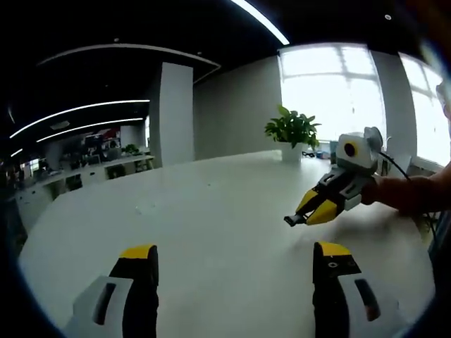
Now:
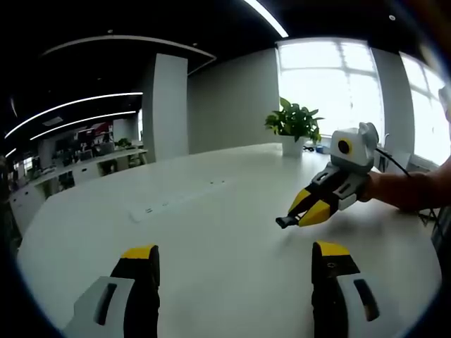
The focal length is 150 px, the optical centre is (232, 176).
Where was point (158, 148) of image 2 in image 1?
[164, 154]
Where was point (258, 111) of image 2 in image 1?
[260, 119]
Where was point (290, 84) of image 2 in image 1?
[293, 91]
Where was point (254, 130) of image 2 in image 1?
[256, 137]
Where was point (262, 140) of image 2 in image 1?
[266, 147]
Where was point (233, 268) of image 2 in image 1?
[215, 248]
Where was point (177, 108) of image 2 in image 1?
[183, 116]
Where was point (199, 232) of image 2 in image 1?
[192, 221]
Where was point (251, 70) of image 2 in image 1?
[254, 78]
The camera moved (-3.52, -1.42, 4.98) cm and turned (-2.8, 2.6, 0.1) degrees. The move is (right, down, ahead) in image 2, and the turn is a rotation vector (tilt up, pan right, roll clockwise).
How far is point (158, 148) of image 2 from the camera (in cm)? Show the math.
Match in image 1: (164, 154)
Lens distortion: too large to triangulate
Depth by eye ≈ 222.2 cm
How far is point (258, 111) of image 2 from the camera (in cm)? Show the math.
Match in image 1: (260, 119)
Lens distortion: too large to triangulate
Depth by eye ≈ 237.1 cm
